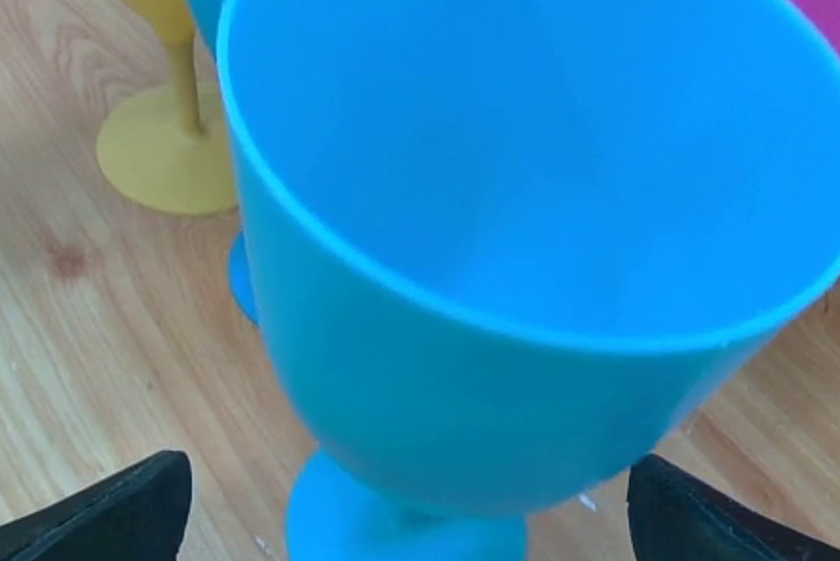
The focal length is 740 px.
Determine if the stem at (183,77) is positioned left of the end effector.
yes
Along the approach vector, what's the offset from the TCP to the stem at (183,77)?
16.9 centimeters.
